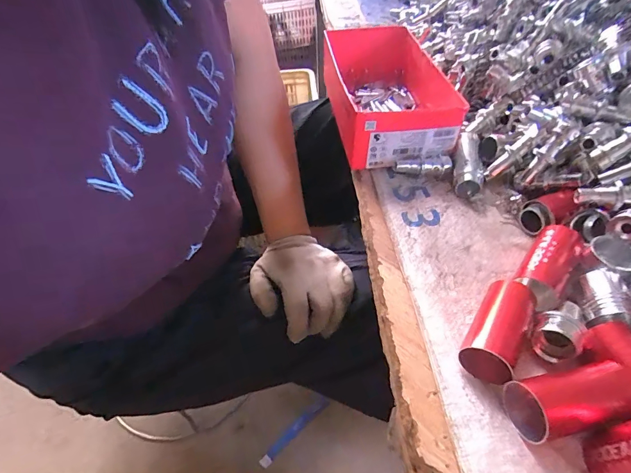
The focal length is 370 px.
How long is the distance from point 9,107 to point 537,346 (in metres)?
0.319

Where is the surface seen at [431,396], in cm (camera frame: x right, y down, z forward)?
(6.8, 9.3, 21.4)

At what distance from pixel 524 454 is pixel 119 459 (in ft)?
2.528

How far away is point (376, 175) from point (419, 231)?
76mm

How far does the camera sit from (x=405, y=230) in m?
0.300

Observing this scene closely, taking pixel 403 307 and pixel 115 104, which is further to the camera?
pixel 403 307

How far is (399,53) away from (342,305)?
306 millimetres

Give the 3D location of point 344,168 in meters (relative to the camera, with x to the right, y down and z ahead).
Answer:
(0.071, -0.166, 0.892)

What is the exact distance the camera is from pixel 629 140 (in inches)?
10.51

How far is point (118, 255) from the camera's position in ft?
0.764

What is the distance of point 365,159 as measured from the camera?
34.4 centimetres

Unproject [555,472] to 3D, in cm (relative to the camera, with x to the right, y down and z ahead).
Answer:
(12.2, 12.0, 18.5)

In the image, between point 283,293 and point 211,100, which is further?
point 283,293

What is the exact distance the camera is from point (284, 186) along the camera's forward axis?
1.393 feet

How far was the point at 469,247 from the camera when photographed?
0.286 meters

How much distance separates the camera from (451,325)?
242 mm

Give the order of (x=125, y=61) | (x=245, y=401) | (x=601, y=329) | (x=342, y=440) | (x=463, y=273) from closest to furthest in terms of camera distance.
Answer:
(x=125, y=61)
(x=601, y=329)
(x=463, y=273)
(x=342, y=440)
(x=245, y=401)

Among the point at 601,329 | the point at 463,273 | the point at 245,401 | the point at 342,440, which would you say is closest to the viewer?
the point at 601,329

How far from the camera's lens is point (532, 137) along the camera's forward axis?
31.4 cm

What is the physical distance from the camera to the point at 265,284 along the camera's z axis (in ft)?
1.283

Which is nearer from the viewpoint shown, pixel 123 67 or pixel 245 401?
pixel 123 67

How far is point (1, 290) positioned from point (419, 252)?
0.260 m

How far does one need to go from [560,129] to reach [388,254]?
0.171m
